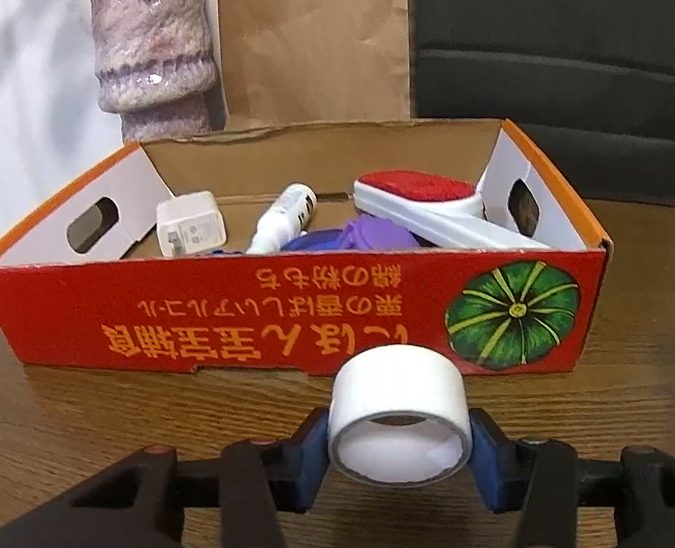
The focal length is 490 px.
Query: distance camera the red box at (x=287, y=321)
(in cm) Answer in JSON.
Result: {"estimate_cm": 21.1}
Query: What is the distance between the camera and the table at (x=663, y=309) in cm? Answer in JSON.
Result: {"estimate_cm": 24.8}
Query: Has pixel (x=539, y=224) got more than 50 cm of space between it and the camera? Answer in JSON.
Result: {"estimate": false}
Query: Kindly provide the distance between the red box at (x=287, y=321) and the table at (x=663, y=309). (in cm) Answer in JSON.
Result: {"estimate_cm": 22.4}
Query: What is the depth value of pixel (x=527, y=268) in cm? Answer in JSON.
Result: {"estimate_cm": 18.4}
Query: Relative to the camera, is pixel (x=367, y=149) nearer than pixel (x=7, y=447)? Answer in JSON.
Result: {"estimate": false}
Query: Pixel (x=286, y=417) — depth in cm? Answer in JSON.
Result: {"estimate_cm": 21.1}
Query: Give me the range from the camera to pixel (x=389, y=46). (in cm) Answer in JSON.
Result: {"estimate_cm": 41.5}
